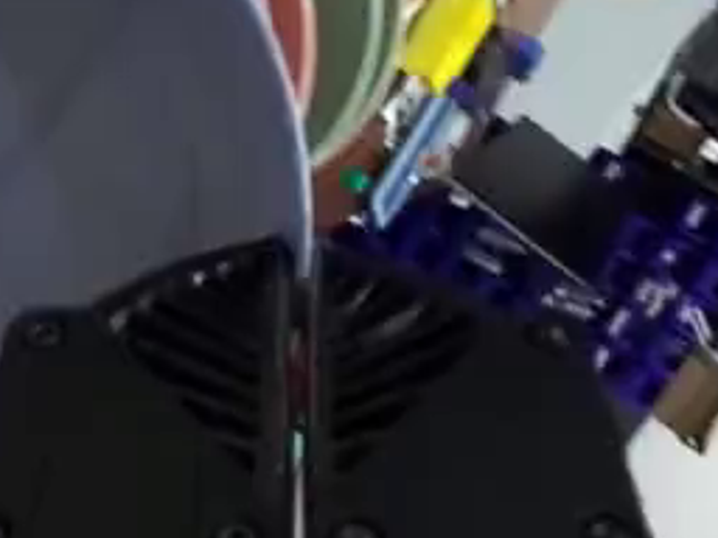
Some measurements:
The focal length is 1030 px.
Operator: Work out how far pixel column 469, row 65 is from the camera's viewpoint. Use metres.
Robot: Somewhere near 2.414 metres.
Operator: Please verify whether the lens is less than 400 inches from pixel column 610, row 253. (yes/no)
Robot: Yes.
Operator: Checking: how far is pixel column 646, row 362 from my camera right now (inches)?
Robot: 175.2 inches, roughly.
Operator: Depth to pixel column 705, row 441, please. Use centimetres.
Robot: That's 452.6 centimetres.
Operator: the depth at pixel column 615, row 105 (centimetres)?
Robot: It's roughly 433.5 centimetres from the lens.
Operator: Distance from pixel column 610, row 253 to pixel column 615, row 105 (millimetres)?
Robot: My estimate is 643 millimetres.
